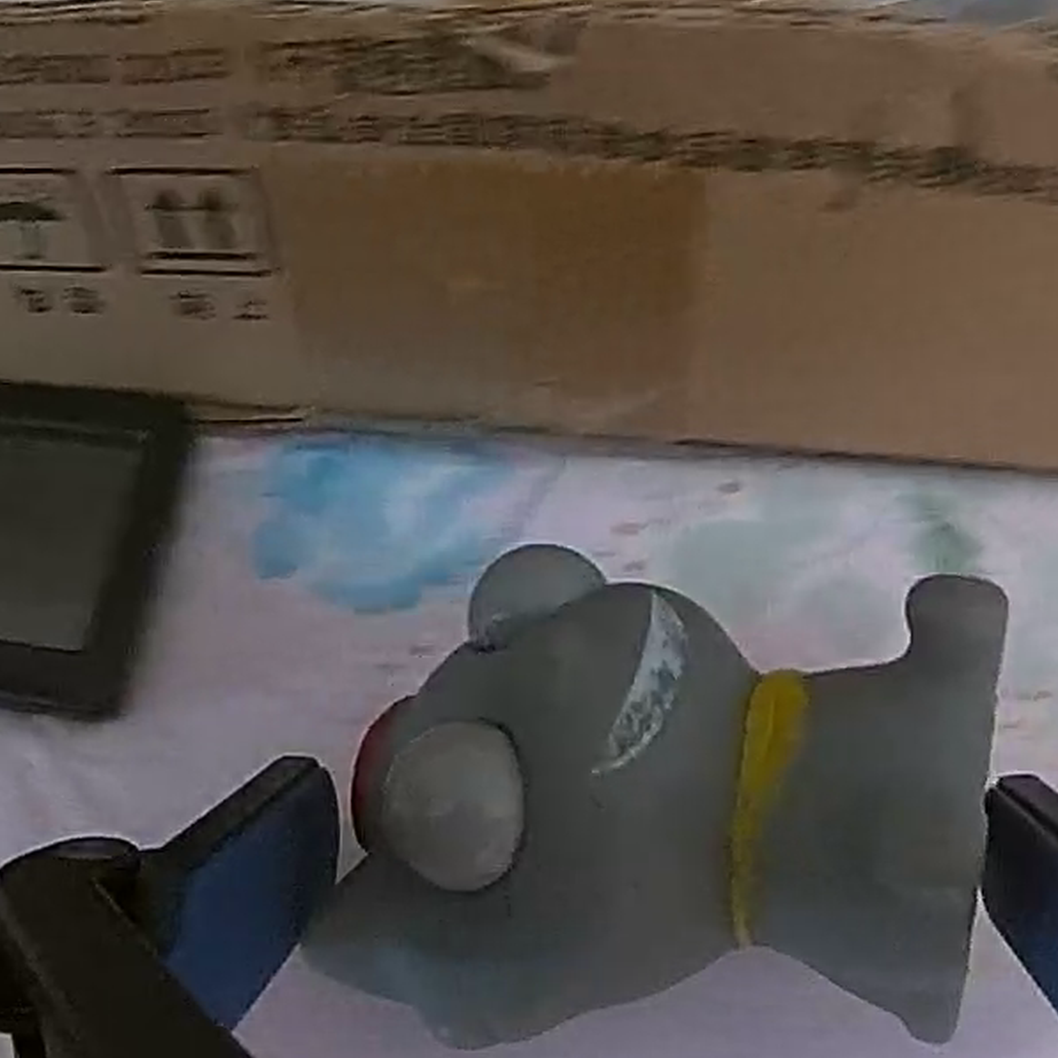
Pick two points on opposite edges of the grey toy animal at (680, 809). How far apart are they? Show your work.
Real size ≈ 5.7 cm
Endpoints: (352, 786), (983, 831)
Size in the image = √((983 - 352)² + (831 - 786)²) = 633 px
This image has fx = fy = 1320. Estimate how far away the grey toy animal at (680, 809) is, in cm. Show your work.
Distance = focal length · real size / size in the image = 1320 · 5.7 / 633 = 11.9 cm
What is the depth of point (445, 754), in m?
0.11
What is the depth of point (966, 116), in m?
0.14
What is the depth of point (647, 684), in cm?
11.5
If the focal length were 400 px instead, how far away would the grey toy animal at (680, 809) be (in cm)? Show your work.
Distance = focal length · real size / size in the image = 400 · 5.7 / 633 = 3.6 cm
